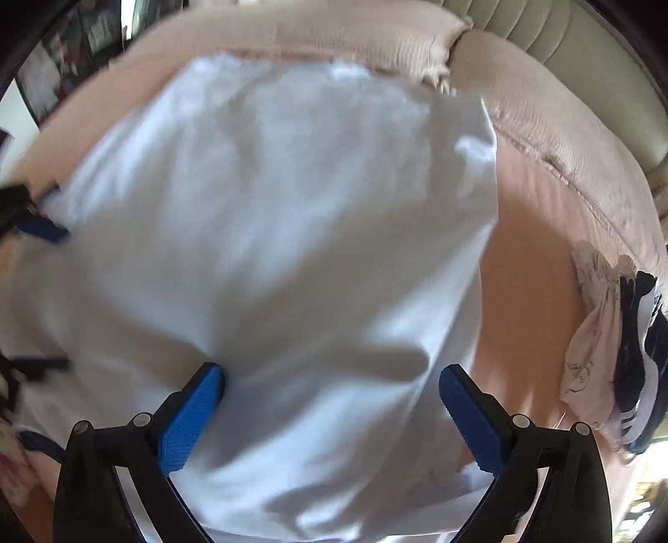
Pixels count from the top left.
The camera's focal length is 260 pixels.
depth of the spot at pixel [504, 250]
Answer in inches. 7.1 in.
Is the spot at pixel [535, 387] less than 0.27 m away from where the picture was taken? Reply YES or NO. YES.
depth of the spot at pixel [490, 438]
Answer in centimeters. 6.0 cm.
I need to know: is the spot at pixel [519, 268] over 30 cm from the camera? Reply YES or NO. NO.
